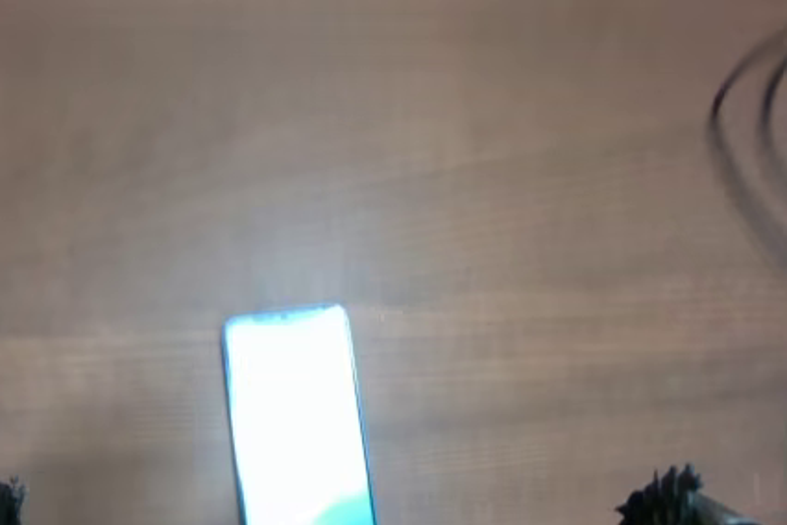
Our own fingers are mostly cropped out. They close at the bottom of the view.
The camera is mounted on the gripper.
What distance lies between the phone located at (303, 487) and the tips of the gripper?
Distance is 0.264 metres.
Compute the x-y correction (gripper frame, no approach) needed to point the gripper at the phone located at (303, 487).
You'd move 0.005 metres left and 0.177 metres down.
